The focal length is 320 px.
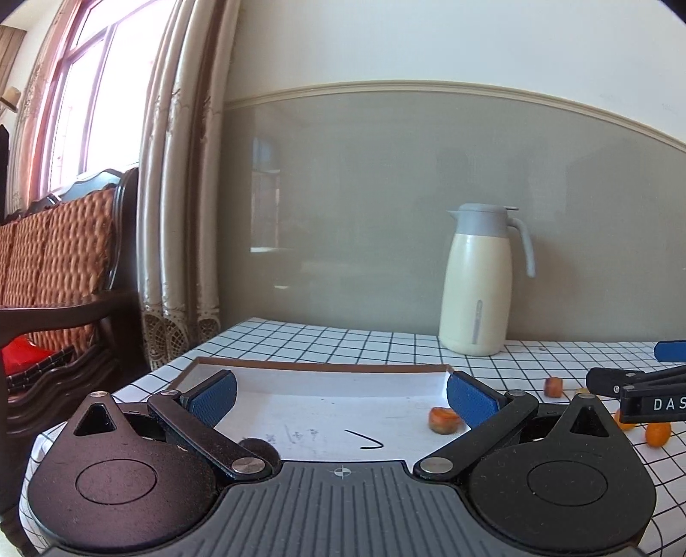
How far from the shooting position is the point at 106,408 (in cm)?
7.2

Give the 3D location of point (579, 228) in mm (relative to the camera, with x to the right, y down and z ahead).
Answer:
(536, -154, 573)

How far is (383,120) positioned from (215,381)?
68.6 cm

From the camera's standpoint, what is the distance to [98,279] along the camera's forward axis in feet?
2.152

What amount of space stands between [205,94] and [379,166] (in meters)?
0.465

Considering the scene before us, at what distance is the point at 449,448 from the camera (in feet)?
0.220

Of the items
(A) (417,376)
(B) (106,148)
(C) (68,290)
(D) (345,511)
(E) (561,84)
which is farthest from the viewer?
(B) (106,148)

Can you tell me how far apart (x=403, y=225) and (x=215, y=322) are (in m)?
0.493

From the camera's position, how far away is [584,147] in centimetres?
53.4

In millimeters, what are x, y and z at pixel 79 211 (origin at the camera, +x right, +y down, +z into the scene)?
(-811, -261, 710)

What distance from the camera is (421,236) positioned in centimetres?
66.2

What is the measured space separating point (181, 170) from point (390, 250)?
506mm

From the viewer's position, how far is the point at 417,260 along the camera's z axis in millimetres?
672

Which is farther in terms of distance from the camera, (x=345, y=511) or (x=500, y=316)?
(x=500, y=316)

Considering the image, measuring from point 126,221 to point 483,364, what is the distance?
871 mm

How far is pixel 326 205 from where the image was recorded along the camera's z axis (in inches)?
27.39

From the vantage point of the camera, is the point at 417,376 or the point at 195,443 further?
the point at 417,376

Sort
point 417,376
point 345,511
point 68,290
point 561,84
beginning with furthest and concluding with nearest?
point 68,290 > point 561,84 > point 417,376 > point 345,511

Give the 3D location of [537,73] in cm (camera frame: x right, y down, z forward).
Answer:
(47.6, -54.4, 53.2)

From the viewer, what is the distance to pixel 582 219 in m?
0.568

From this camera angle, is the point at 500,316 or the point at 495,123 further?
the point at 495,123

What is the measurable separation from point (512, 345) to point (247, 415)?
1.721ft

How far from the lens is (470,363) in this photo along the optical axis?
51.8 cm
